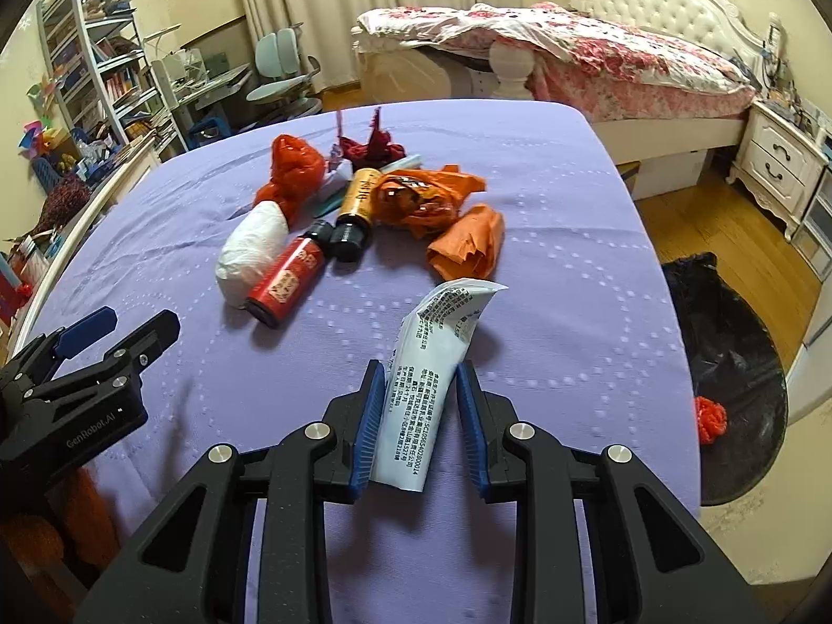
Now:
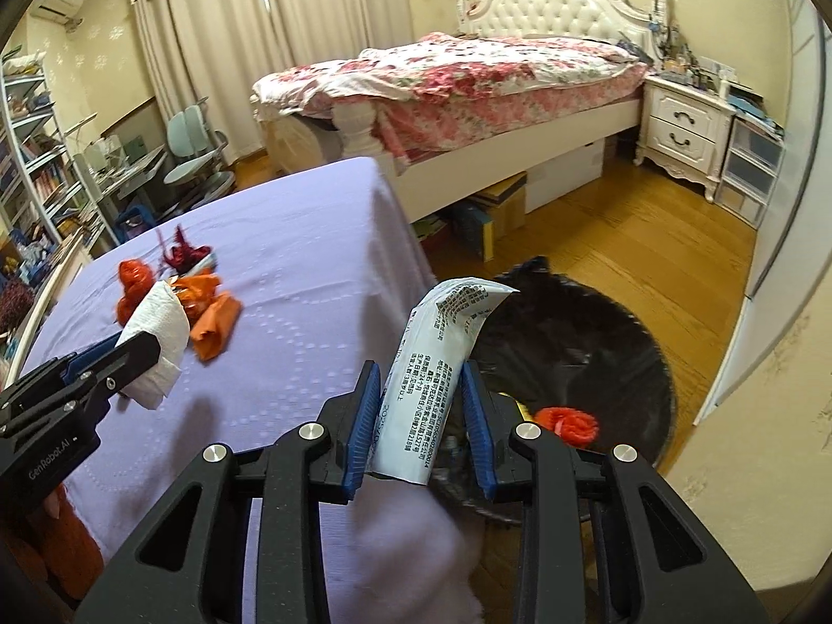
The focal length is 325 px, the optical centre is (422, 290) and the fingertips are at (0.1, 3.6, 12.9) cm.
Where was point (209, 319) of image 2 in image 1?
[475, 235]
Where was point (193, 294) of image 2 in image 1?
[447, 194]
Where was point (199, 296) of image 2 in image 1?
[456, 199]
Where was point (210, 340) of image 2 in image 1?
[473, 264]
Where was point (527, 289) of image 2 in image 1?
[693, 281]
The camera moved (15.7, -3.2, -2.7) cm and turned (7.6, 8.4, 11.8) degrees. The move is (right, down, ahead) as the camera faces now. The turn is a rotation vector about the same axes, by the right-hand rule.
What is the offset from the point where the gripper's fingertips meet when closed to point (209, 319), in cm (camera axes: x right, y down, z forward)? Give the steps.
Same point in image 1: (475, 235)
Lens distortion: too large to triangulate
Estimated depth ≈ 19.9 cm
Right of the camera ≈ -15.4 cm
Down from the camera ≈ 2.1 cm
From the fingertips = (right, down, depth) − fingertips = (-15.4, 2.1, 19.9) − (0.1, 3.6, 12.9) = (-15.5, -1.5, 7.0) cm
Is that point where the fingertips would close? no
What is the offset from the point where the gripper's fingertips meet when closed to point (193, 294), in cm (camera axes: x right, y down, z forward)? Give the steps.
Same point in image 1: (447, 194)
Lens distortion: too large to triangulate
Estimated depth ≈ 20.7 cm
Right of the camera ≈ -17.8 cm
Down from the camera ≈ 0.3 cm
From the fingertips = (right, down, depth) − fingertips = (-17.8, 0.3, 20.7) − (0.1, 3.6, 12.9) = (-17.9, -3.3, 7.8) cm
Is that point where the fingertips would close? no
